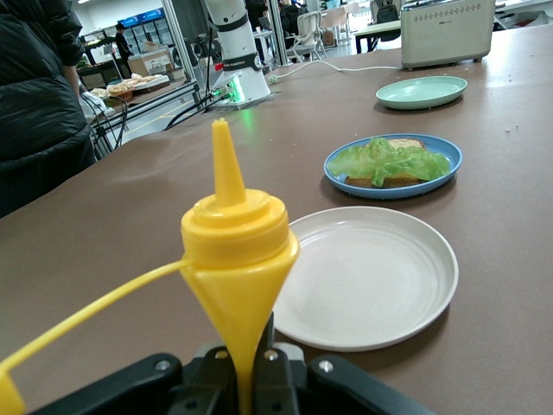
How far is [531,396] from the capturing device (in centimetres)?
21.9

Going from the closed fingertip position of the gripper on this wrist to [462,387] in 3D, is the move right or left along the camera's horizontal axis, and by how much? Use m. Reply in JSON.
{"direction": "right", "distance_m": 0.140}

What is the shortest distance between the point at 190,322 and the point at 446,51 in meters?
1.069

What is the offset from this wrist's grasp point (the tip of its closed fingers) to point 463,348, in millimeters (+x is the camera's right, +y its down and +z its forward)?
(153, 48, 92)

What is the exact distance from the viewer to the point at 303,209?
1.575ft

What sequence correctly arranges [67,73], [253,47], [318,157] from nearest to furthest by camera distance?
[318,157], [67,73], [253,47]

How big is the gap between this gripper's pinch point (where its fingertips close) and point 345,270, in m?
0.203

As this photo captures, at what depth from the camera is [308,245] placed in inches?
15.55

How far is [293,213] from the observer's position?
47.6cm

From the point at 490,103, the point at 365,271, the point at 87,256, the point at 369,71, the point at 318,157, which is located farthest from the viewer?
the point at 369,71

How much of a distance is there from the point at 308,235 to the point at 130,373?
12.21 inches

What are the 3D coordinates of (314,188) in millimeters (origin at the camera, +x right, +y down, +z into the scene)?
(57, -31, 524)

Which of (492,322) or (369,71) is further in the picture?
(369,71)

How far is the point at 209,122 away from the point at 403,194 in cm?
74.1

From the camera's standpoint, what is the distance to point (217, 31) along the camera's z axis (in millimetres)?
1056

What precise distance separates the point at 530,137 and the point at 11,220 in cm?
96.1

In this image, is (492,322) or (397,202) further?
(397,202)

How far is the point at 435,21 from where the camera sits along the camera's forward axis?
3.175 ft

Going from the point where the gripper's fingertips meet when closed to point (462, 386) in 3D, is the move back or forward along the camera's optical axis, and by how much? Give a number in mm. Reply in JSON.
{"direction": "forward", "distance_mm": 68}

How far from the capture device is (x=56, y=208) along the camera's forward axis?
0.677 m

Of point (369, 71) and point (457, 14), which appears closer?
point (457, 14)

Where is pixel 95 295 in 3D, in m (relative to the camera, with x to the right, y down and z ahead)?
(-0.225, 0.106, 0.407)

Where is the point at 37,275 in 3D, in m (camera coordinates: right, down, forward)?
(-0.345, 0.095, 0.473)

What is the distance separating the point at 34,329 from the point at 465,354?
43.8 centimetres

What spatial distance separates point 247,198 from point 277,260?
0.080 feet

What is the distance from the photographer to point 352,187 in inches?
17.84

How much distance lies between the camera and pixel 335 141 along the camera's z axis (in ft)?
2.224
